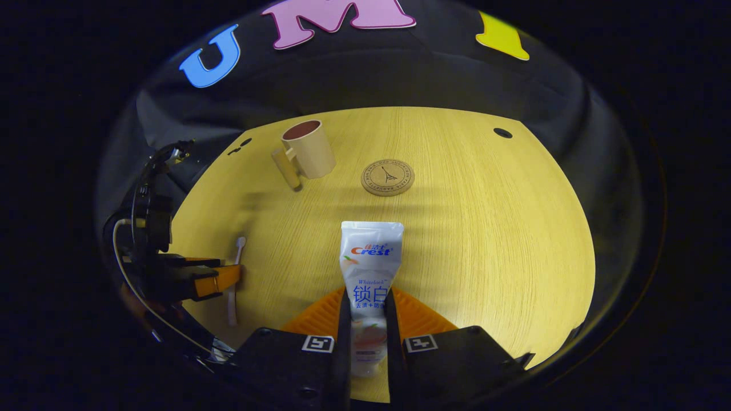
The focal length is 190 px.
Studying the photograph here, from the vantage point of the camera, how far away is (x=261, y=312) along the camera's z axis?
7.95 inches

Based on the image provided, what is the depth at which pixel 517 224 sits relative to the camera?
0.705 ft

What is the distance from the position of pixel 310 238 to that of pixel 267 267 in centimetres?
9.0

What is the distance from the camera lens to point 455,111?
430 mm

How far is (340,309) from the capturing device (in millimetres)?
106

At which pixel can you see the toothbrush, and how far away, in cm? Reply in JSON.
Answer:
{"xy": [232, 308], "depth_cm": 20.7}

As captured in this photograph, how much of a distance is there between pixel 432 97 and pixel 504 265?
0.507 m

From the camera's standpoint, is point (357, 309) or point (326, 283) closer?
point (357, 309)

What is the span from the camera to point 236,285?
0.235m

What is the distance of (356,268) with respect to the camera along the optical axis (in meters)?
0.126

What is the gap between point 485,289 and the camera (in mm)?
176

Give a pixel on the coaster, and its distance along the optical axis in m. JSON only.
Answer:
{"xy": [388, 177], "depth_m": 0.310}

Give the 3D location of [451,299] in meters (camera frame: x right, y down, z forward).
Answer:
(0.102, 0.121, 0.179)

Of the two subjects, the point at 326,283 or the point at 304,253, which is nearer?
the point at 326,283

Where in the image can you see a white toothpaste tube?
(371, 257)

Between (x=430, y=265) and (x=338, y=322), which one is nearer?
(x=338, y=322)

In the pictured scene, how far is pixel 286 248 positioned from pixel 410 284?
0.625 ft

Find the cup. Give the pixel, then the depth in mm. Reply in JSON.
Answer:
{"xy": [308, 150], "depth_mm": 285}

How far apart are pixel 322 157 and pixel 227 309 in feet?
1.186

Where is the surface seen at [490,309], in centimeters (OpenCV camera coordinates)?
(15.5, 14.0, 15.7)

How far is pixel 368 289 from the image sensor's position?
0.120 meters
